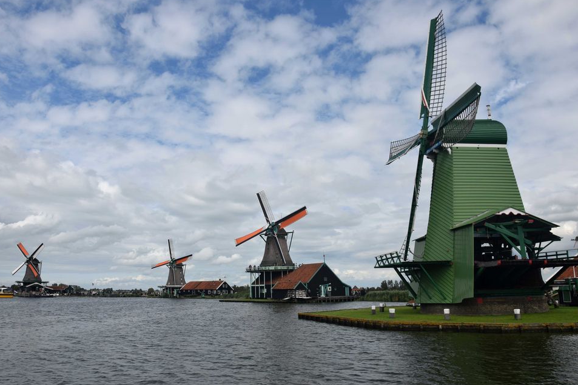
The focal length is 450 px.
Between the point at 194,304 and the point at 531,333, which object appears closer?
the point at 531,333

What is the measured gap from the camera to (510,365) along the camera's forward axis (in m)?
16.8

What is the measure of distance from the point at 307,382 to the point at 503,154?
2424 centimetres

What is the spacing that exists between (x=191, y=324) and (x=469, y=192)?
25.5 metres

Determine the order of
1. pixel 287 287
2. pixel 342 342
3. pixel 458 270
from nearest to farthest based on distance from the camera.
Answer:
pixel 342 342, pixel 458 270, pixel 287 287

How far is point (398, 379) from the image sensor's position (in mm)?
16124

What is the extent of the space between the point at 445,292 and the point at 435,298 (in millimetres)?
1054

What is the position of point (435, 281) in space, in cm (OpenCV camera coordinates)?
(1047, 639, 3193)

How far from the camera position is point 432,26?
33.7 m

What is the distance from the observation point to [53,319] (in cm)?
4601

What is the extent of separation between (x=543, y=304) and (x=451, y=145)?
1247 centimetres

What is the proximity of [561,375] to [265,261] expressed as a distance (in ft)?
217

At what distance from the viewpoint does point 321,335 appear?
2762 centimetres

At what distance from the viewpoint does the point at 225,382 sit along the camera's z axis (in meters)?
16.6

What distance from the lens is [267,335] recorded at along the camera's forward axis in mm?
29147

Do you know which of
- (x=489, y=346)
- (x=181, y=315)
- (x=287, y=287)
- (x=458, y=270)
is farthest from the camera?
(x=287, y=287)

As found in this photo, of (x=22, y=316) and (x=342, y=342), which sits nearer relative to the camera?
(x=342, y=342)

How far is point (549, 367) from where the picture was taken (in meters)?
16.3

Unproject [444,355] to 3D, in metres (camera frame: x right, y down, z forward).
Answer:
(6.67, 7.03, 19.21)

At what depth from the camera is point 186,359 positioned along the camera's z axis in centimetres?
2166

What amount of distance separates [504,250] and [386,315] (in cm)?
958

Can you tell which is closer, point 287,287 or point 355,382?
point 355,382

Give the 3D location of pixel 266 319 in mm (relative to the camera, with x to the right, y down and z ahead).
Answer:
(-2060, 11716, 40845)
